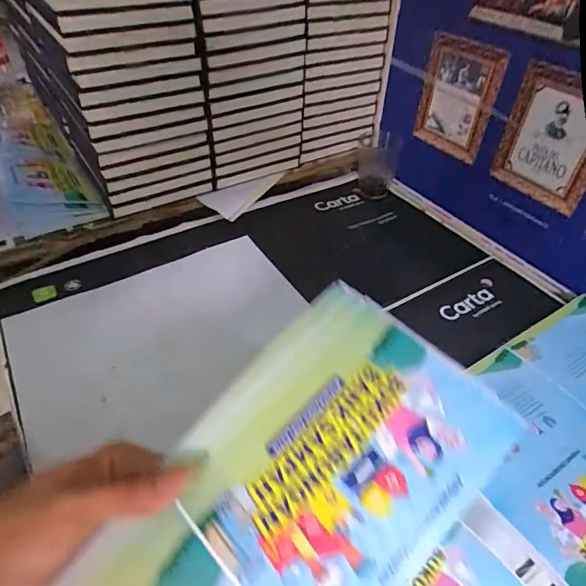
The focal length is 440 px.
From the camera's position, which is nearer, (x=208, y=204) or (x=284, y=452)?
(x=284, y=452)

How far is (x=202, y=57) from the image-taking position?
1.913ft

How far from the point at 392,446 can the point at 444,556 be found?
0.445 ft

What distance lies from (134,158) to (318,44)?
338 millimetres

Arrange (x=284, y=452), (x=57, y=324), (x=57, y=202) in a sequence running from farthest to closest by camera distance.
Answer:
(x=57, y=202) > (x=57, y=324) > (x=284, y=452)

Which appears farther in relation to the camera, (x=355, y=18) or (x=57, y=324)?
(x=355, y=18)

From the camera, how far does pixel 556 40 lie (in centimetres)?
52.0

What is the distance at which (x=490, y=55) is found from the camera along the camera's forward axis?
0.597 m

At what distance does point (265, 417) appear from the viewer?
0.802 feet

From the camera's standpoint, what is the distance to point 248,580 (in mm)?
203

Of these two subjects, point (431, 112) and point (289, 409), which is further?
point (431, 112)

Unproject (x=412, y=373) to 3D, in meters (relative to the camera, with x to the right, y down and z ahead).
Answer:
(0.067, 0.045, 0.249)

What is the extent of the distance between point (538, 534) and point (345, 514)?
0.237 meters

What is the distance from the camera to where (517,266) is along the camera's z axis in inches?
25.60

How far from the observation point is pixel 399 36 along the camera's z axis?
733mm

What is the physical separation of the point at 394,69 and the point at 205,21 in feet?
1.141

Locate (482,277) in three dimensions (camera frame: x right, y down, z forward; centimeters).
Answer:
(26.2, -2.1, 61.3)

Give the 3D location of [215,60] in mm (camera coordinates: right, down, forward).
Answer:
(-102, -305, 583)

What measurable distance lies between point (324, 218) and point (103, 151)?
335 millimetres

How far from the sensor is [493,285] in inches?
23.74

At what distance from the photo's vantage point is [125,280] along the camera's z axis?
0.579 meters

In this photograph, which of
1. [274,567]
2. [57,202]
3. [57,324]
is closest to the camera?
[274,567]

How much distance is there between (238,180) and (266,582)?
59.8 centimetres
